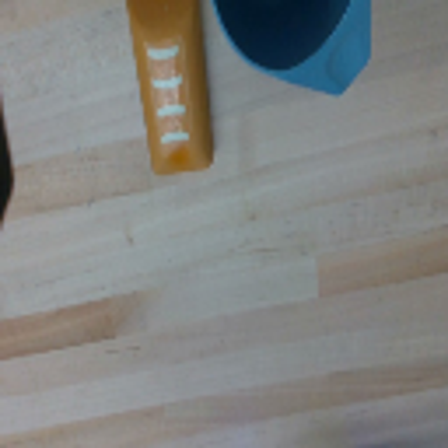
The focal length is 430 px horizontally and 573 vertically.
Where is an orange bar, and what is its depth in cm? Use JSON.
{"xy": [173, 96], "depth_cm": 30.6}
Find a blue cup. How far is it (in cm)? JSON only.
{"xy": [299, 40], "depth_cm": 23.9}
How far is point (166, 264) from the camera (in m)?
0.383
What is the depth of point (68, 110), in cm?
33.4
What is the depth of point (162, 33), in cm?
28.9
